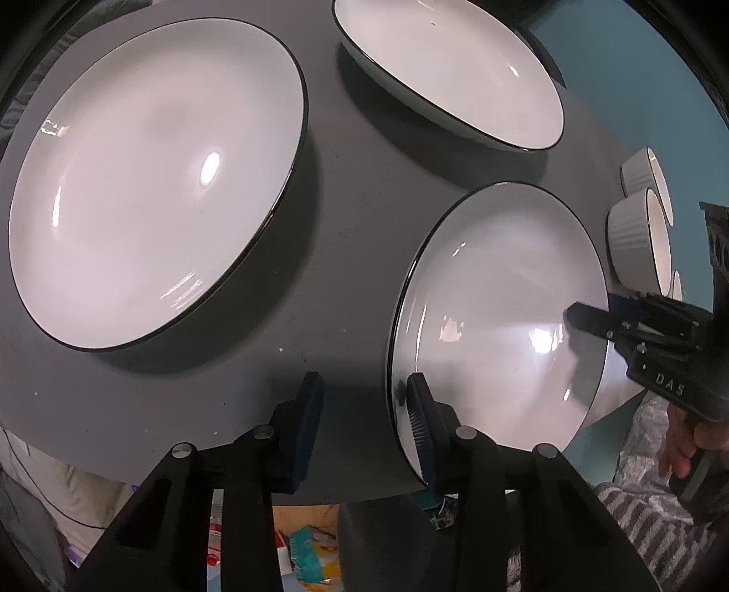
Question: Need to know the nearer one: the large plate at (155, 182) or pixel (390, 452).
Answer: large plate at (155, 182)

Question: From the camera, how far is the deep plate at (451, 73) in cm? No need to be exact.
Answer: 13

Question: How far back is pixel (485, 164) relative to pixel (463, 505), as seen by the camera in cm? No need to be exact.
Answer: 11

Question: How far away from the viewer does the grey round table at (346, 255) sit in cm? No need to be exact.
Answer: 13

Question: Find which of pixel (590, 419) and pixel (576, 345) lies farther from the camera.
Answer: pixel (590, 419)

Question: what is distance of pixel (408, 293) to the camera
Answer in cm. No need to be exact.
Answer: 12

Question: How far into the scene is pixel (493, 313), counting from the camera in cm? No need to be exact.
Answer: 14

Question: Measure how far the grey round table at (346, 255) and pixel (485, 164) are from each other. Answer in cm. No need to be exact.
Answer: 11

